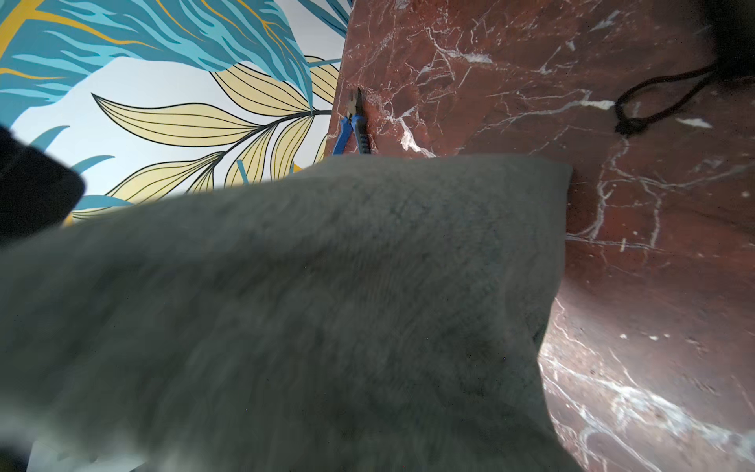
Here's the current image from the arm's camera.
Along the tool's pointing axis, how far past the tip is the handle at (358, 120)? 15 in in the pointing direction.
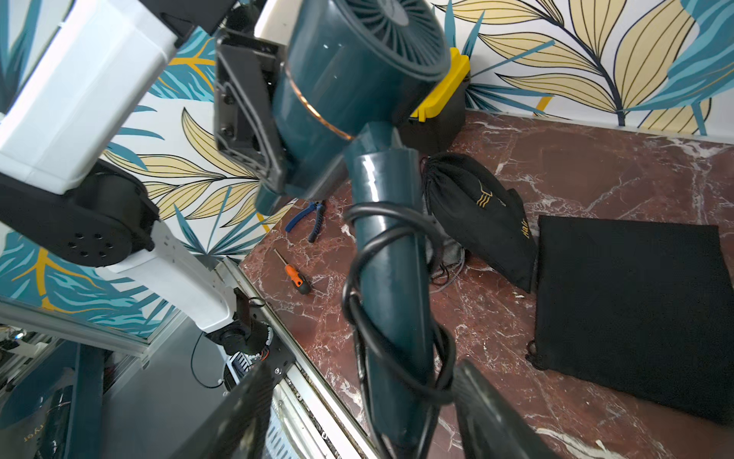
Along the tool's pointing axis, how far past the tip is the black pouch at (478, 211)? 12 in in the pointing direction.
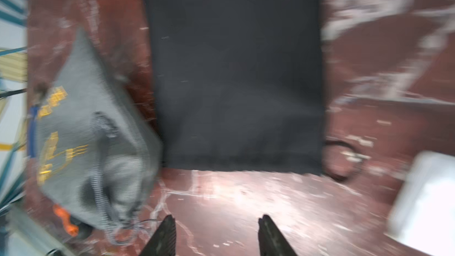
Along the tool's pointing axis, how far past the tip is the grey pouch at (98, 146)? 5 in in the pointing direction.
